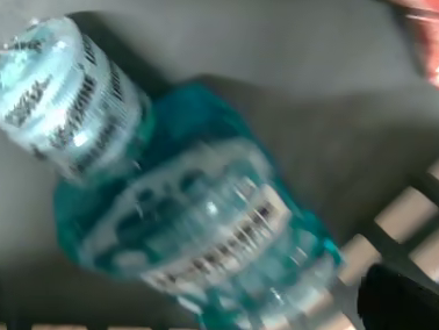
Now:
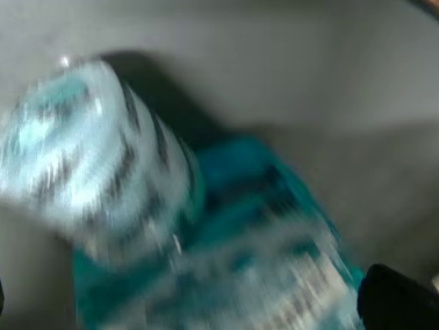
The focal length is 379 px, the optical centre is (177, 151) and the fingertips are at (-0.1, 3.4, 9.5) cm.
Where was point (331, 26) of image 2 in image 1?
out of view
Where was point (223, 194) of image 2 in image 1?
[173, 129]
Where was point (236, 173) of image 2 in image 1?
[182, 111]
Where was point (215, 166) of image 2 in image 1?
[166, 108]
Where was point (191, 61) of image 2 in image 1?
[141, 21]
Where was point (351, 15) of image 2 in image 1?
out of view
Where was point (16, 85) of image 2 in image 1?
out of view
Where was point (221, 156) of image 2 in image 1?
[171, 100]
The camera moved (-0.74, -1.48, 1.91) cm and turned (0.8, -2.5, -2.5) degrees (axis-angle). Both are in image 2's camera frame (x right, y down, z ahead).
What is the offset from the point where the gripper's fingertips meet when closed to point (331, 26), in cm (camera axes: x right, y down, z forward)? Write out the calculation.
In image 1: out of view, so can't triangulate
Estimated depth ≈ 9.5 cm
Right of the camera = (x - centre x) · depth / focal length = (331 - 177) · 9.5 / 379 = 3.9 cm
Down from the camera = (y - centre y) · depth / focal length = (26 - 151) · 9.5 / 379 = -3.1 cm
Offset = (right, down, depth) - fingertips = (3.9, -3.1, 9.5) - (-0.1, 3.4, 9.5) = (4.0, -6.5, 0.0) cm
Between the fingers? no
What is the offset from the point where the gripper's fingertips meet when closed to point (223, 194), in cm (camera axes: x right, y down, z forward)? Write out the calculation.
In image 1: (173, 129)
Lens distortion: small
With the camera's turn undone = (173, 129) rotated by (-0.8, 2.5, 2.5) degrees = (190, 135)
Disparity in y = 135 - 194 = -59 px
Pixels from centre = 135 - 151 = -16 px
Depth = (focal length · move down - pixels from centre · move ahead) / disparity = (379 · (-1.48) - (-16) · 1.91) / (-59) = (-560.92 - (-30.56)) / (-59) = -530.36 / (-59) = 9.0 cm
Right of the camera = (x - centre x) · depth / focal length = (223 - 177) · 9.0 / 379 = 1.1 cm
Down from the camera = (y - centre y) · depth / focal length = (194 - 151) · 9.0 / 379 = 1.0 cm
Offset = (right, down, depth) - fingertips = (1.1, 1.0, 9.0) - (-0.1, 3.4, 9.5) = (1.2, -2.4, -0.5) cm
Between the fingers? no
